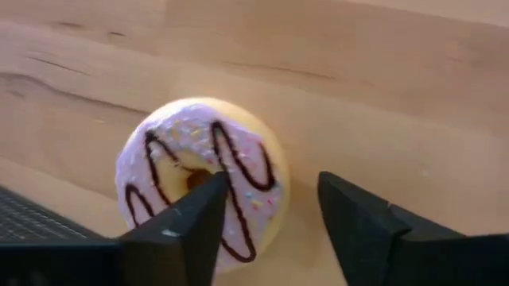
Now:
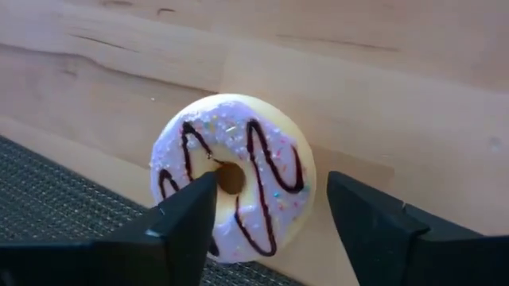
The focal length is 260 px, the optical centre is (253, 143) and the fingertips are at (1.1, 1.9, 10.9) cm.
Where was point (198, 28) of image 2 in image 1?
[147, 52]
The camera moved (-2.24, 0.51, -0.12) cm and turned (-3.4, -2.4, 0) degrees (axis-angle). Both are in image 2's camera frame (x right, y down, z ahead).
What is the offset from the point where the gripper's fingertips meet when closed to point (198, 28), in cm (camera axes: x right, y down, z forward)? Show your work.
Same point in image 1: (147, 52)
Lens distortion: small
Without the rotation = (147, 52) rotated by (3.4, 2.4, 0) degrees = (157, 36)
Shift in x = 157 − 198 = -41 px
Pixels from centre = 157 − 253 = -96 px
Depth = (focal length × move right − pixels from centre × move ahead) ÷ shift = (260 × (-2.24) − (-96) × (-0.12)) ÷ (-41) = (-582.4 − 11.52) ÷ (-41) = -593.92 ÷ (-41) = 14.5 cm
Right of the camera = (x − centre x) × depth ÷ focal length = (198 − 253) × 14.5 ÷ 260 = -3.1 cm
Down from the camera = (y − centre y) × depth ÷ focal length = (28 − 143) × 14.5 ÷ 260 = -6.4 cm
From the fingertips = (right, down, depth) − fingertips = (-3.1, -6.4, 14.5) − (1.1, 1.9, 10.9) = (-4.2, -8.3, 3.6) cm
Between the fingers? no
